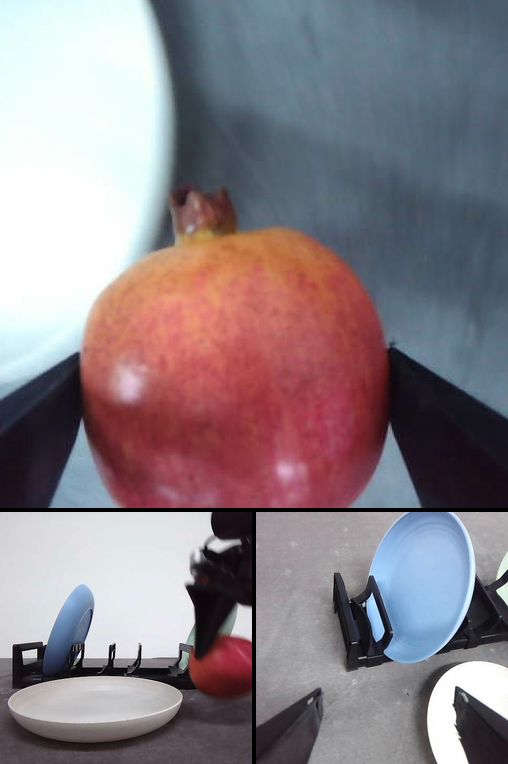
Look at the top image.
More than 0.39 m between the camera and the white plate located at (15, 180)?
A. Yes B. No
B. No
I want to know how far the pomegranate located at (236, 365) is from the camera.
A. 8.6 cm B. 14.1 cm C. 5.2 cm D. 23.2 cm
A. 8.6 cm
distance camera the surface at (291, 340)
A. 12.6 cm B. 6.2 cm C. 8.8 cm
C. 8.8 cm
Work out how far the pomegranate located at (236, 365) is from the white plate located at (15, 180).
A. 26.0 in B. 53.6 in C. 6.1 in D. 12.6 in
C. 6.1 in
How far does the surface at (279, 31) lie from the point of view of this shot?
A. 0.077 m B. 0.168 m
B. 0.168 m
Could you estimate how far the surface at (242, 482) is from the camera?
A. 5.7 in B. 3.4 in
B. 3.4 in
